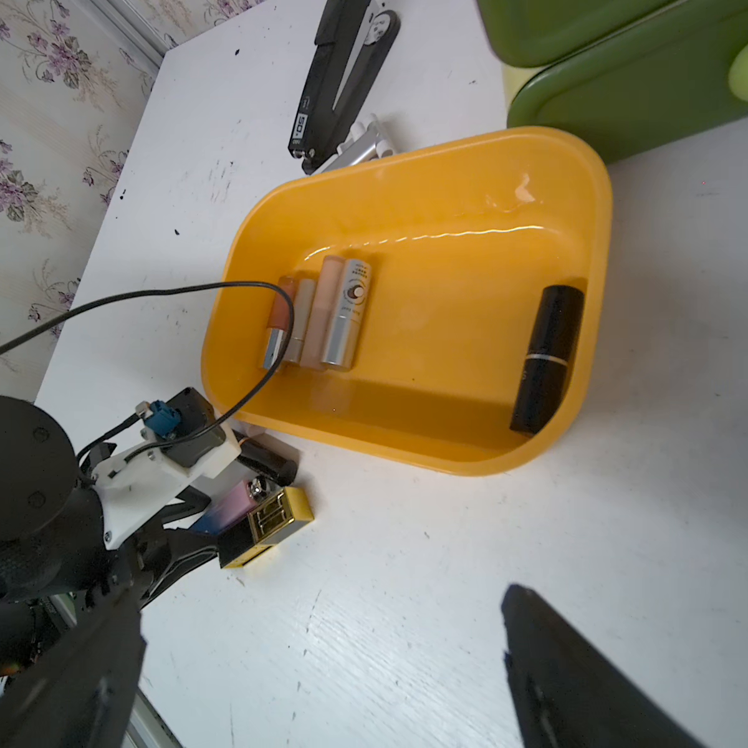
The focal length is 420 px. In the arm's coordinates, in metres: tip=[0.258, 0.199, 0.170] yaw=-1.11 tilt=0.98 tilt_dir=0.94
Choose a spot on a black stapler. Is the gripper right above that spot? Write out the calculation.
Black stapler: at (328, 107)
Where the gripper would land: (494, 572)
Error right in the image ≈ -0.081 m
Error up in the image ≈ 0.342 m
Image right, in the arm's axes = (cos(yaw), sin(yaw)) = (cos(-1.11), sin(-1.11)) = (0.445, -0.896)
Image up, in the arm's axes = (-sin(yaw), cos(yaw)) = (0.896, 0.445)
Move = error right × image right + error up × image up = -0.081 × (0.445, -0.896) + 0.342 × (0.896, 0.445) = (0.270, 0.225) m
New position = tip + move = (0.258, 0.199) + (0.270, 0.225) = (0.528, 0.424) m
Length of the move = √(0.270² + 0.225²) = 0.351 m
Lined up (within 0.02 m)? 0.351 ≥ 0.02, so no
